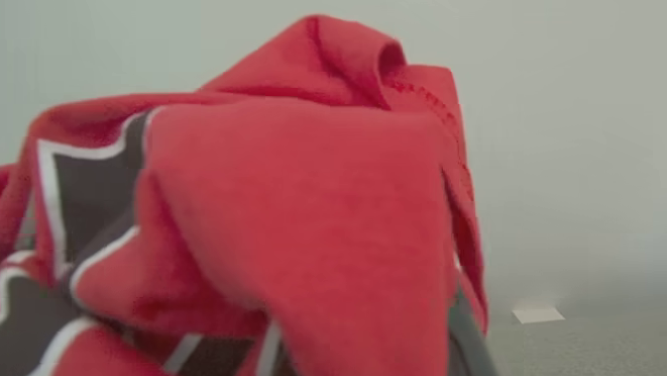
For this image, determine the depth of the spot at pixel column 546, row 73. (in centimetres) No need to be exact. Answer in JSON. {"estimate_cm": 52}
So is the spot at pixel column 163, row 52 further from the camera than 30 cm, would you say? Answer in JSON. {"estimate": true}
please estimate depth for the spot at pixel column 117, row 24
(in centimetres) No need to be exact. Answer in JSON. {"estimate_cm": 44}
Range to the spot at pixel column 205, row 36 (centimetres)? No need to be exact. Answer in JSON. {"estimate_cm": 46}
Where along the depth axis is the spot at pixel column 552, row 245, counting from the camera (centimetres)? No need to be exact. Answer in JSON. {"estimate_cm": 64}
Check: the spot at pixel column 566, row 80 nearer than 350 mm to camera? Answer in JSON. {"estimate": false}
